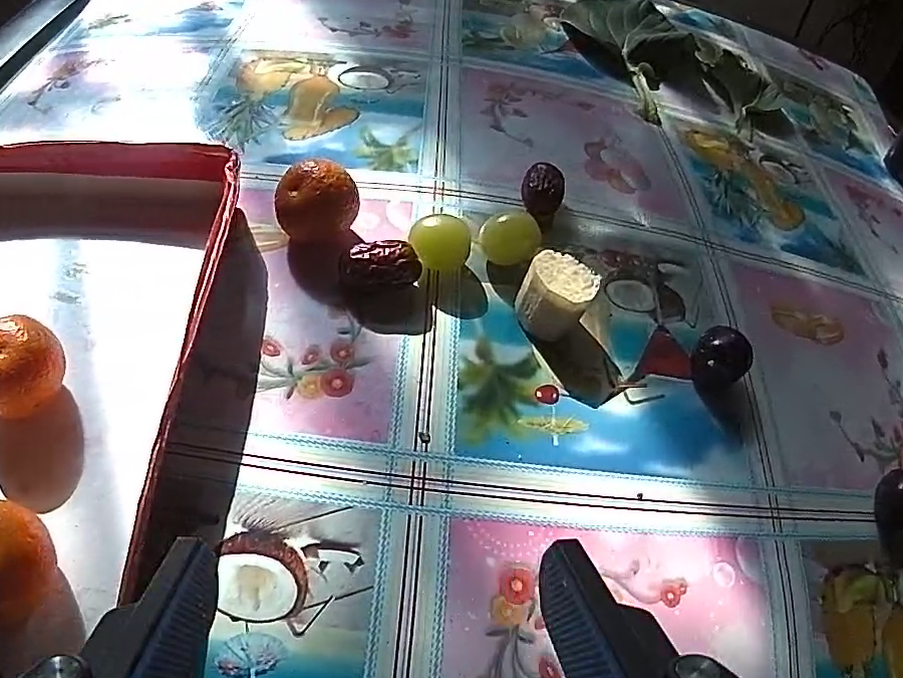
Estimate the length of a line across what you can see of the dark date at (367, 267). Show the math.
Real size ≈ 3.2 cm
Opposite edges: (338, 271), (420, 261)
Size in pixels = √((420 − 338)² + (271 − 261)²) = 83 px
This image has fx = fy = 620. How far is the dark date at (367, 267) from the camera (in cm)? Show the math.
Depth = focal length × real size / size in pixels = 620 × 3.2 / 83 = 23.9 cm
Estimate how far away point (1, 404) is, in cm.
18.3
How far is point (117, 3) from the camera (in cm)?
40.8
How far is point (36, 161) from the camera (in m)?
0.255
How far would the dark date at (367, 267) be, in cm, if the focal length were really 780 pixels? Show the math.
Depth = focal length × real size / size in pixels = 780 × 3.2 / 83 = 30.1 cm
